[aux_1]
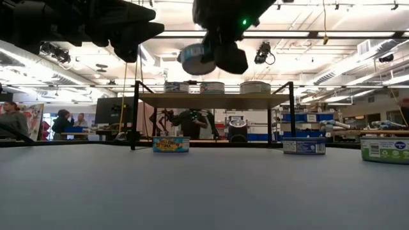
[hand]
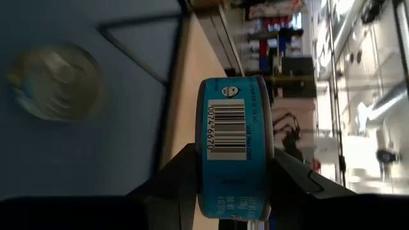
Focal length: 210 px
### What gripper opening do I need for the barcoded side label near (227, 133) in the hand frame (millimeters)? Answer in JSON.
{"result_mm": 17}

